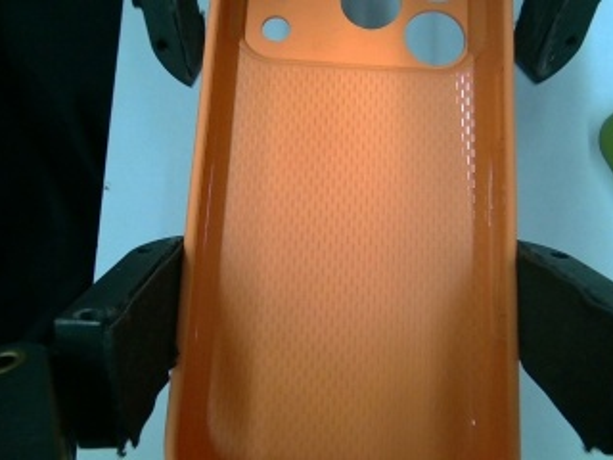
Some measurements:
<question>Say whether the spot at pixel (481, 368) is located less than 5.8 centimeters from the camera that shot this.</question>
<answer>no</answer>
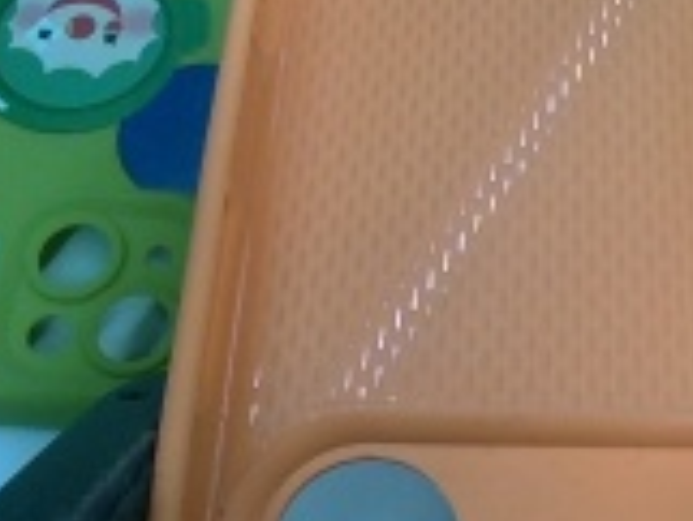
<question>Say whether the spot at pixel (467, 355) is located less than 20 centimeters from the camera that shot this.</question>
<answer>yes</answer>
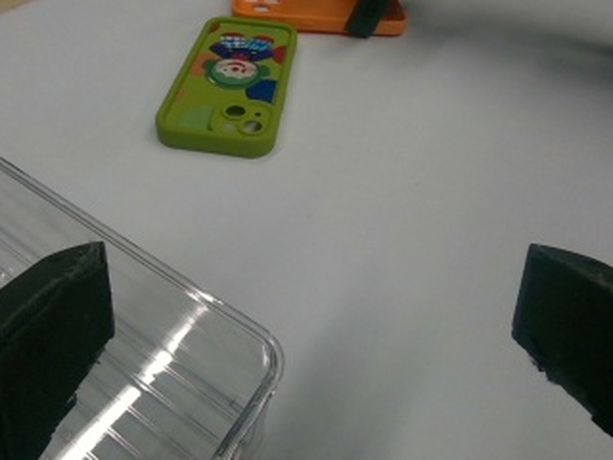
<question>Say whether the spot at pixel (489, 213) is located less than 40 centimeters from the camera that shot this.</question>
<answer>yes</answer>
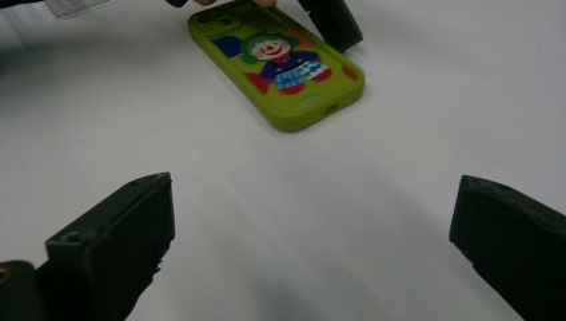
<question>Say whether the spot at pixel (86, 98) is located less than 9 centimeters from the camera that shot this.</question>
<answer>no</answer>
